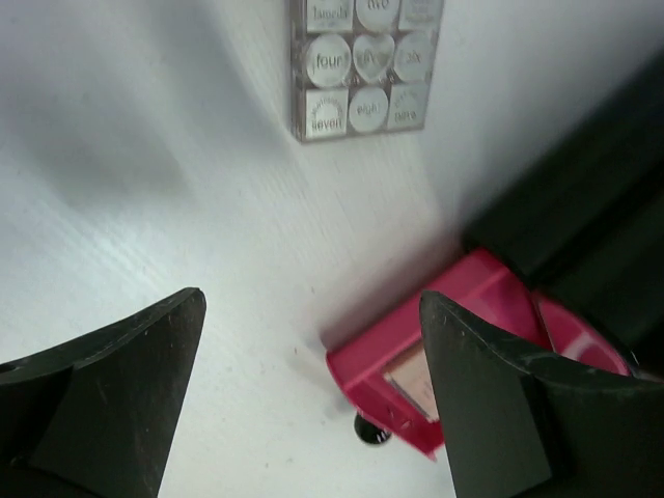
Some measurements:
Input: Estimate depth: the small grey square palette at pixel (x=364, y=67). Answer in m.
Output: Seen from the camera, the small grey square palette at pixel (x=364, y=67) lies at a depth of 0.170 m.
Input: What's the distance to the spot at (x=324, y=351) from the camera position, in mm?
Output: From the lens, the spot at (x=324, y=351) is about 274 mm away.
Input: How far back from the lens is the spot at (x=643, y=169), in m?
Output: In camera coordinates, the spot at (x=643, y=169) has a depth of 0.212 m.
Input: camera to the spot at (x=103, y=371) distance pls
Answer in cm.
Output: The spot at (x=103, y=371) has a depth from the camera of 8.6 cm.
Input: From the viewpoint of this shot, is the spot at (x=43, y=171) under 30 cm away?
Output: yes
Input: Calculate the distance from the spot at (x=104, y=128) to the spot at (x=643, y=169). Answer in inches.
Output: In the real scene, the spot at (x=104, y=128) and the spot at (x=643, y=169) are separated by 10.1 in, point to point.
